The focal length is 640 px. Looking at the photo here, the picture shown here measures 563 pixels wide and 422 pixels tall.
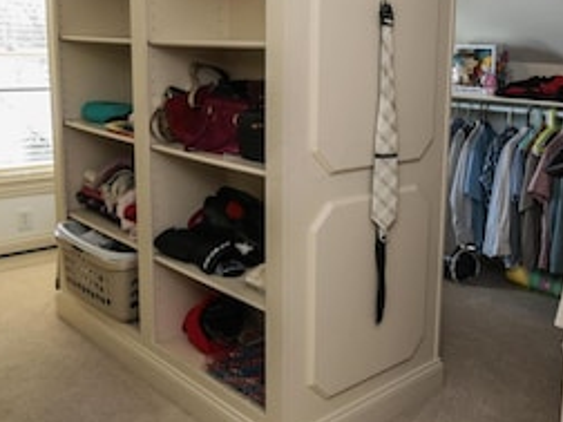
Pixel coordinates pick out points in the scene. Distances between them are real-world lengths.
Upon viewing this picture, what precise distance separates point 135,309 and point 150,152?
0.82m

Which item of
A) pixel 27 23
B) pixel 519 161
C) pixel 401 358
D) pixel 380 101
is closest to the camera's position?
pixel 380 101

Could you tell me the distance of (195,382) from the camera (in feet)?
8.79

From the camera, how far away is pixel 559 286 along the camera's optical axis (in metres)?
3.64

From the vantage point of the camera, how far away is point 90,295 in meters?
3.40

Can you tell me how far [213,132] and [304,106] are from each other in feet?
2.04

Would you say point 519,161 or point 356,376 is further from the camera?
point 519,161

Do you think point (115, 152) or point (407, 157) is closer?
point (407, 157)

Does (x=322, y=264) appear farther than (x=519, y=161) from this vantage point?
No

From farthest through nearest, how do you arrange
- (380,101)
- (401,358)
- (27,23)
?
(27,23) > (401,358) > (380,101)

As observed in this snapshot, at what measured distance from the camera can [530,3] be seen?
3.47 m

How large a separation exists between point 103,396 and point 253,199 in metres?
1.00

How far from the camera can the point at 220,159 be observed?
2415mm

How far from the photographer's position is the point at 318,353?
225cm

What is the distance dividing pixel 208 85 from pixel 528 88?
2056 mm

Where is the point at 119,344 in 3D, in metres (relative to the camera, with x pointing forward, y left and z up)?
(3.13, 0.69, -0.59)

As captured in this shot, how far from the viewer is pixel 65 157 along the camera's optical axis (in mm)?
3518

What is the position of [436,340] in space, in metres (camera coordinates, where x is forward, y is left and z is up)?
(2.69, -0.66, -0.54)

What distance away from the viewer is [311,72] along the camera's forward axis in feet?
6.52

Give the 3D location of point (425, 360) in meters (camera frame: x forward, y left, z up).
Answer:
(2.67, -0.61, -0.62)

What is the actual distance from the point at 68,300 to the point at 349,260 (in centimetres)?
186

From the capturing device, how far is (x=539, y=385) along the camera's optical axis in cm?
276

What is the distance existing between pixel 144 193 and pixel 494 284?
228 centimetres
